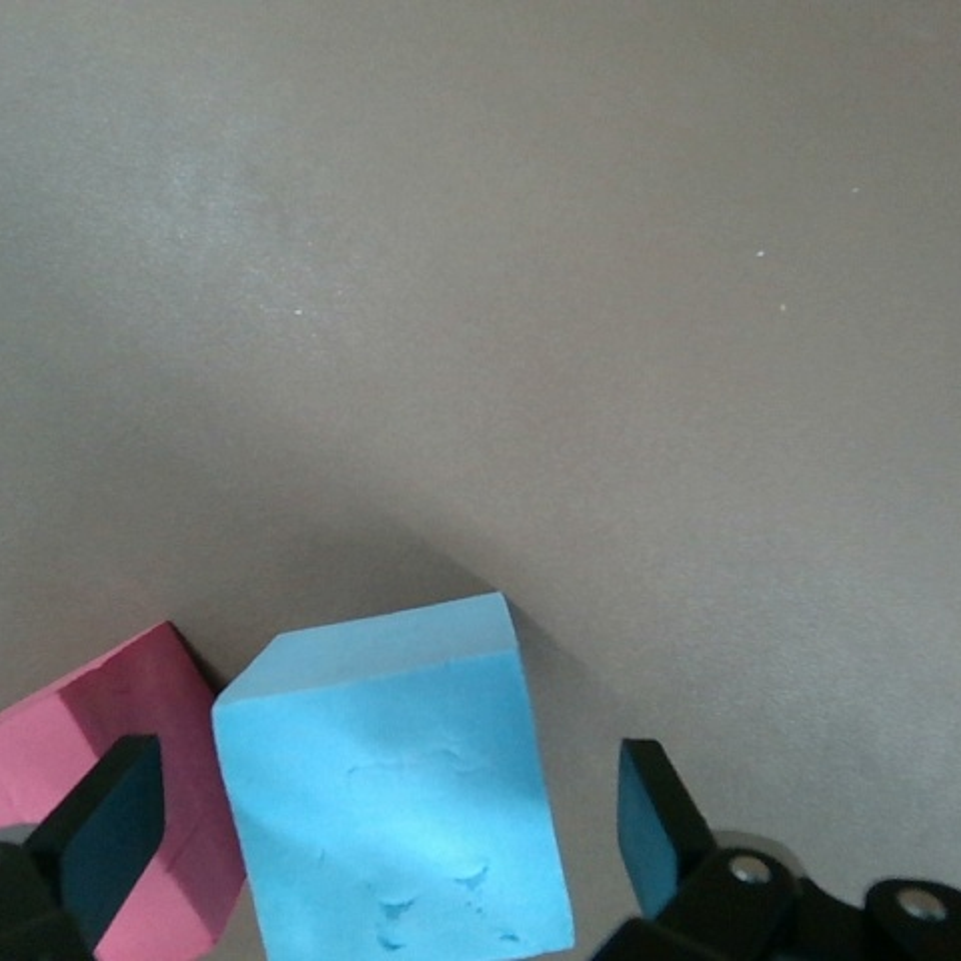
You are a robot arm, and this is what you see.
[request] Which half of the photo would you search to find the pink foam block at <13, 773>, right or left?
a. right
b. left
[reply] b. left
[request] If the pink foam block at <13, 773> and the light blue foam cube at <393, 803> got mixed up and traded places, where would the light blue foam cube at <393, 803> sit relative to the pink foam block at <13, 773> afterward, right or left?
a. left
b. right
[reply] a. left
